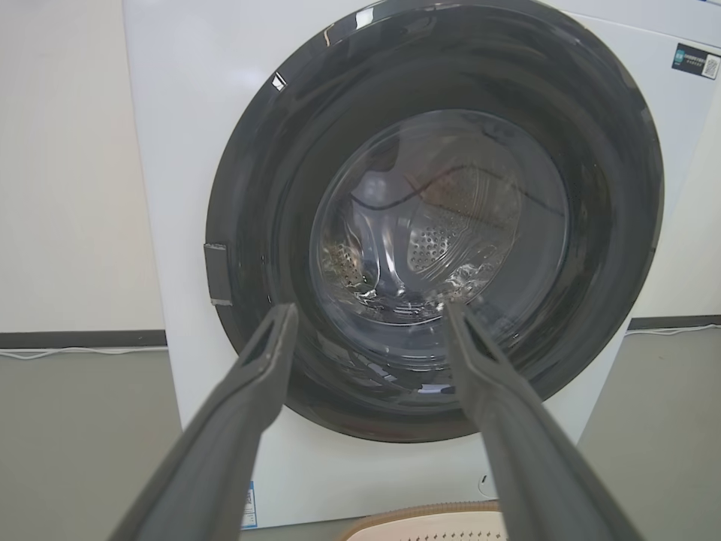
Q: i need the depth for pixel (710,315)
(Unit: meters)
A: 1.13 meters.
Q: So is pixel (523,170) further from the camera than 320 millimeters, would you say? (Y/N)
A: Y.
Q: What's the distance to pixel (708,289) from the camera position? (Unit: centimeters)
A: 108 centimeters.
